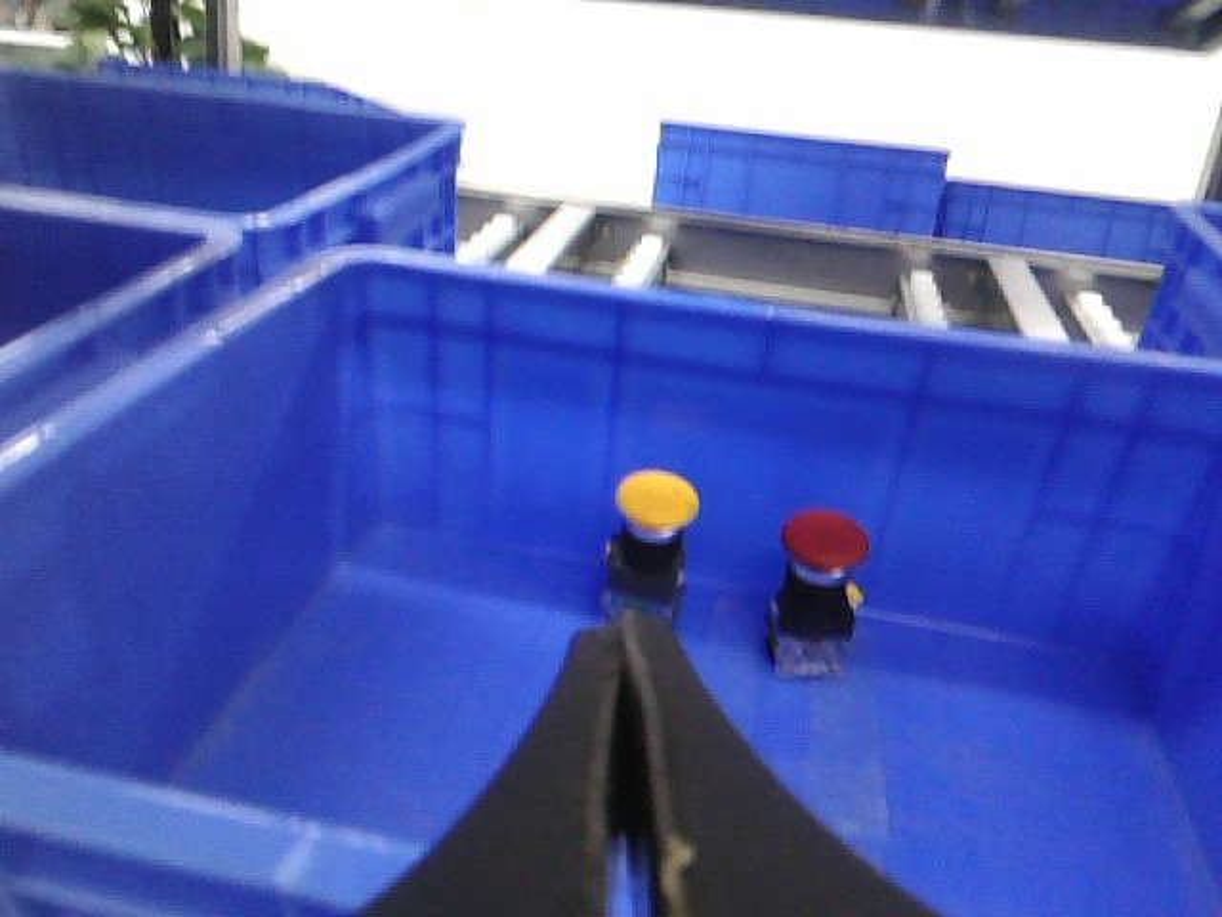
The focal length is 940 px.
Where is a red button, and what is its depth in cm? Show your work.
Pixel: (825, 539)
Endpoints: (783, 529), (868, 550)
Size in the image = sqrt((868 - 783)^2 + (550 - 529)^2) = 88 px
Actual size ≈ 3.8 cm
Depth = focal length * actual size / size in the image = 940 * 3.8 / 88 = 40.6 cm
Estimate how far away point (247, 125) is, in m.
0.775
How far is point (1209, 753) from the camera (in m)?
0.385
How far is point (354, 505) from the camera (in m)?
0.496
